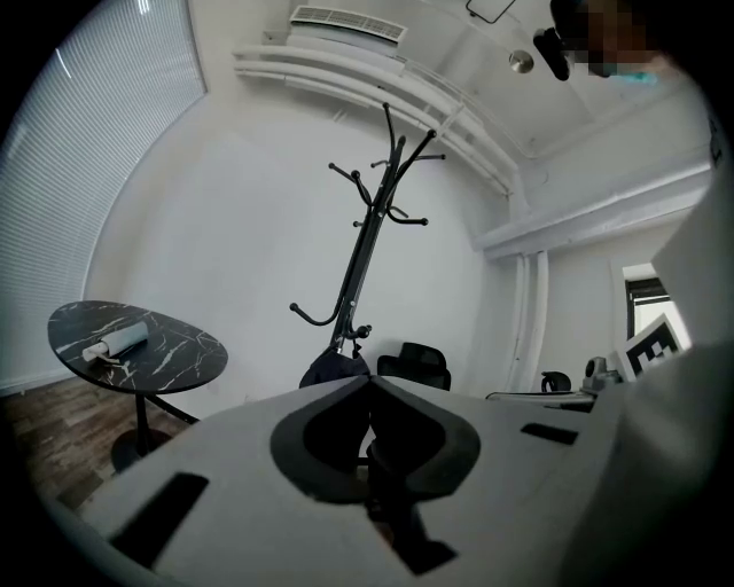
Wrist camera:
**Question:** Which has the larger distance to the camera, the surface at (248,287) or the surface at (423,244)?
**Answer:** surface at (423,244)

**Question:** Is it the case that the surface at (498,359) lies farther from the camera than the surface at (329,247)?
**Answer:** Yes.

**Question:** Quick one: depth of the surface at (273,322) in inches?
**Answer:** 36.2

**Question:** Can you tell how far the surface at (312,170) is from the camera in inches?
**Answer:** 41.7

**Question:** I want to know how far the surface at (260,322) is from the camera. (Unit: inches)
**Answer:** 35.3

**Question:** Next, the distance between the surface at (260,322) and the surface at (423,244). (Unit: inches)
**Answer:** 48.3

